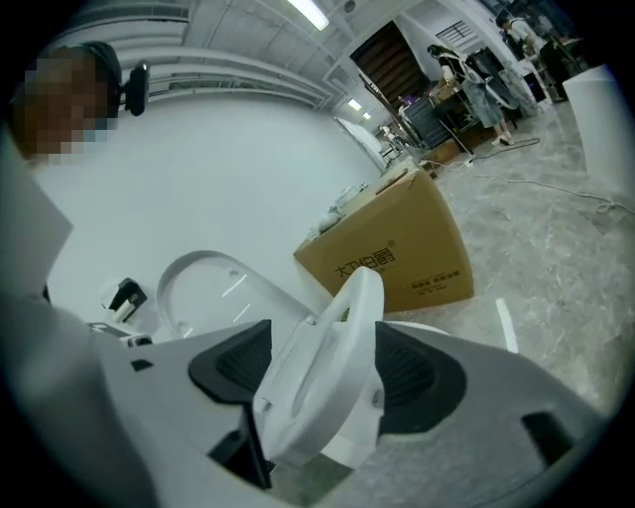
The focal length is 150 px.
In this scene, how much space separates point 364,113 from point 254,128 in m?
5.17

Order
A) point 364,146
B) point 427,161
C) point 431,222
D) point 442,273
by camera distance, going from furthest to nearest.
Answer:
1. point 364,146
2. point 427,161
3. point 442,273
4. point 431,222

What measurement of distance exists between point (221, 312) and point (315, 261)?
1.862ft

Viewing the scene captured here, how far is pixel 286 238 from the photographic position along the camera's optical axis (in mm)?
1001

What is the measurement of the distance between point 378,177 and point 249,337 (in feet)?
13.11

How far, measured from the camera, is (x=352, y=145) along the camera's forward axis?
316.8 cm

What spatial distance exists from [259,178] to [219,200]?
0.39m

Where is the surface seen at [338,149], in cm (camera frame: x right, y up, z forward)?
(35.2, 179.4, 240.6)

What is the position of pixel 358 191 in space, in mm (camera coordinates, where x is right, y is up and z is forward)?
(414, 595, 1492)

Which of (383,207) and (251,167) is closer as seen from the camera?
(383,207)

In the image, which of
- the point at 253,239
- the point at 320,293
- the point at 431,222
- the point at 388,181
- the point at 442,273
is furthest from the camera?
the point at 320,293

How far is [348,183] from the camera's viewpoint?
6.564ft

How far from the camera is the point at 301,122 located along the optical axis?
1.97 metres

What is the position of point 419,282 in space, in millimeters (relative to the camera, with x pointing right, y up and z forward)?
(474, -161, 626)

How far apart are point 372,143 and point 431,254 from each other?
5.78 metres

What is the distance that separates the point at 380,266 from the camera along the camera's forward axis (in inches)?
26.66

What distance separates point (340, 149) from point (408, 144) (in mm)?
3606

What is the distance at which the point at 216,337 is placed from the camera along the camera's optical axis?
56 mm

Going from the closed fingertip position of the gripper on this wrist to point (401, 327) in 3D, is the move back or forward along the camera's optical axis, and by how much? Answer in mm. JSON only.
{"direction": "back", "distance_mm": 30}

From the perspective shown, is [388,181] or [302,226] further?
[302,226]

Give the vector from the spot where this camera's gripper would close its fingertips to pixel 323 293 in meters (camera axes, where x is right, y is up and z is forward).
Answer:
(0.039, -0.261, 0.915)

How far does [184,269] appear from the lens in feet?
1.43

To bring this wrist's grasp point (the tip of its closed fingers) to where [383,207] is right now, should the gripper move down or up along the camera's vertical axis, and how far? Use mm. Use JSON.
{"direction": "up", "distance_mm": 204}

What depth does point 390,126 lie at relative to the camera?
4068mm

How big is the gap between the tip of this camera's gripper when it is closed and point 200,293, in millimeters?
536

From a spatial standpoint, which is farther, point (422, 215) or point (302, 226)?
point (302, 226)

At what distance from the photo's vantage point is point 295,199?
120.0cm
